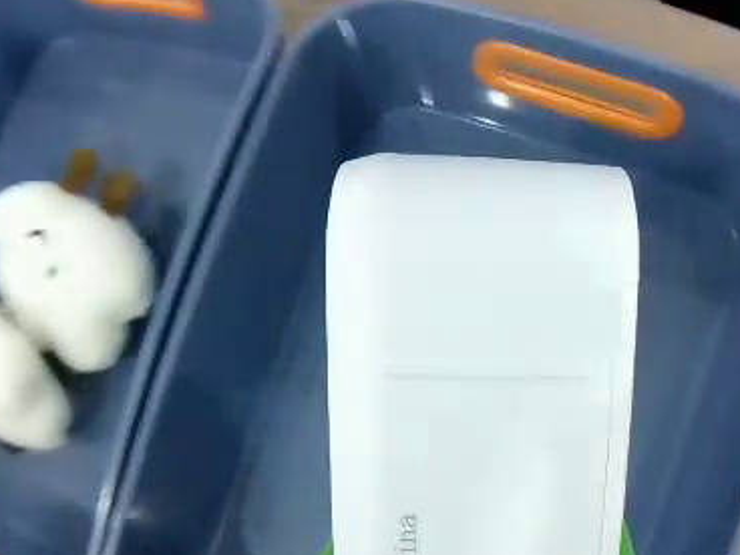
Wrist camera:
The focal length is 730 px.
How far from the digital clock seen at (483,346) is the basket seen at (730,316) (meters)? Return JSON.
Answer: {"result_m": 0.22}
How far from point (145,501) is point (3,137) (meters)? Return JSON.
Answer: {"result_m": 0.24}
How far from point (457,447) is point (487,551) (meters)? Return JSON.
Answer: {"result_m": 0.02}
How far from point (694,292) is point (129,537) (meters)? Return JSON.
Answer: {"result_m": 0.24}
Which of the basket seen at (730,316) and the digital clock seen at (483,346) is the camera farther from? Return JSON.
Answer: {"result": "basket"}
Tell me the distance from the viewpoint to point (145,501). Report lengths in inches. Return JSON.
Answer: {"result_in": 10}
